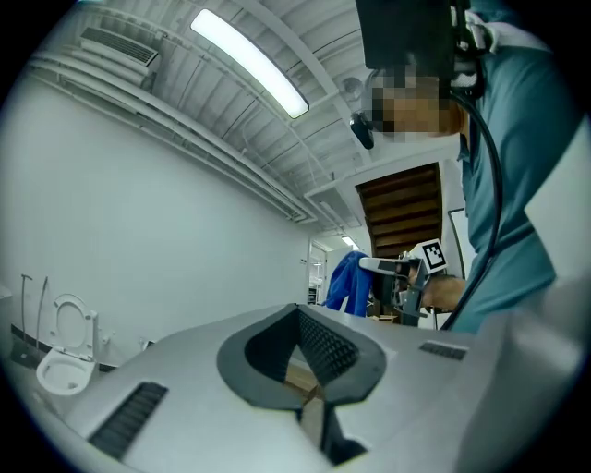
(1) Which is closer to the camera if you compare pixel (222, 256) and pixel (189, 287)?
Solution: pixel (189, 287)
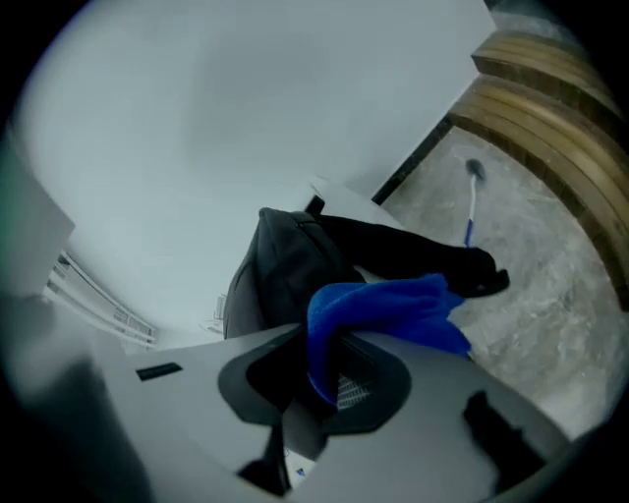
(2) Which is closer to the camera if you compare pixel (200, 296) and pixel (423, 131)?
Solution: pixel (423, 131)
